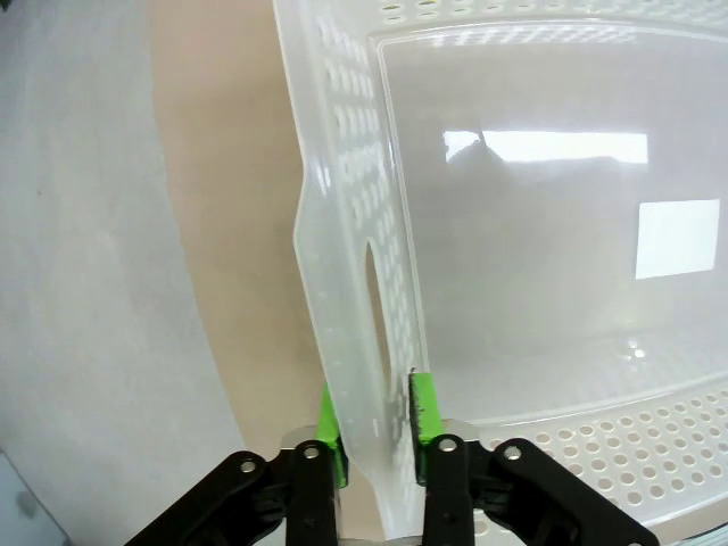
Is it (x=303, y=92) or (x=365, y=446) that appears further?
(x=365, y=446)

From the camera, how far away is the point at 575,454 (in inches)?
6.61

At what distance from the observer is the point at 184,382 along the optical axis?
4.295 ft

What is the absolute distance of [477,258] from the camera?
16.5 centimetres

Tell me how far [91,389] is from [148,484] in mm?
567

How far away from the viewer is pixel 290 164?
0.16m

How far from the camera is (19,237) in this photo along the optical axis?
1.20 m

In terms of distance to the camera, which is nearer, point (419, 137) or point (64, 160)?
point (419, 137)

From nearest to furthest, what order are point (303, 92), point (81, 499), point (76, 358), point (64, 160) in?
point (303, 92) → point (64, 160) → point (76, 358) → point (81, 499)

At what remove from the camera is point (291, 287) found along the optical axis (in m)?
0.18

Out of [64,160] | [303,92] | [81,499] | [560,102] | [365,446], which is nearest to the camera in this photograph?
[303,92]

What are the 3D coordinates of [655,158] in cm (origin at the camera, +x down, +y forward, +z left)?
(-5.0, 13.6, -12.2)

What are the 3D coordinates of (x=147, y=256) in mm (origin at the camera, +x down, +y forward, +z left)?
(-69, 1142, 661)

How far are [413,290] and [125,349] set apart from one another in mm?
1447

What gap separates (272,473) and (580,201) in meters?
0.15

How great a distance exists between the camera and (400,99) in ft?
0.48

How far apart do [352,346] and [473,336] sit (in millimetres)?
92

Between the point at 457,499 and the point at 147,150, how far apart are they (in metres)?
1.19

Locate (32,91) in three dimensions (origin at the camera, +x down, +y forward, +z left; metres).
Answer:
(-0.642, 0.972, 1.134)

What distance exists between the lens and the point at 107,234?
113.5 centimetres

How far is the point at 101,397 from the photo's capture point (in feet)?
4.70

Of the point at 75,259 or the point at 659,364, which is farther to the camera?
the point at 75,259

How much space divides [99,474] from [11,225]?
1.35 metres
